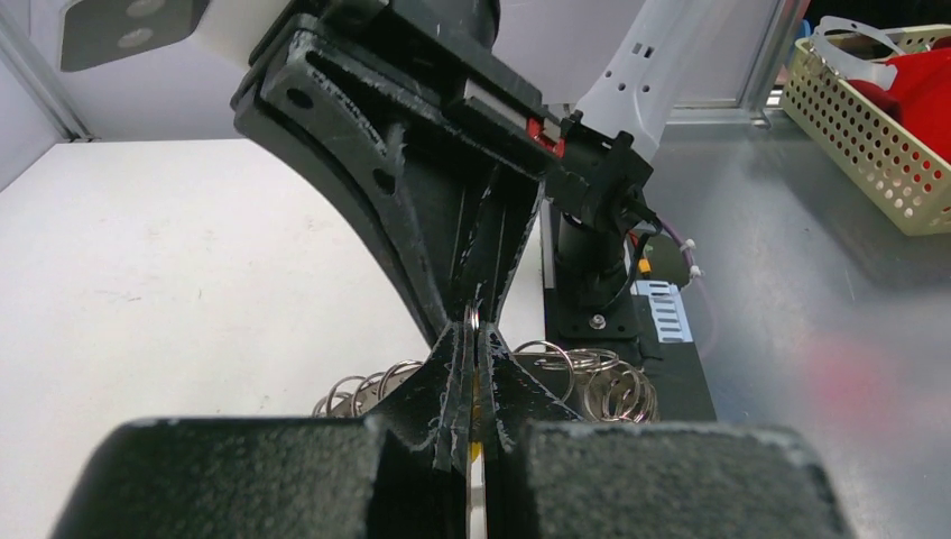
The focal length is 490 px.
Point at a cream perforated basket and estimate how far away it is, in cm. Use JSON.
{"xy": [889, 163], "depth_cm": 49.3}
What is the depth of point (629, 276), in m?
0.433
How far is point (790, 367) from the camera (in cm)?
40.2
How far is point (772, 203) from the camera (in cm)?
53.6
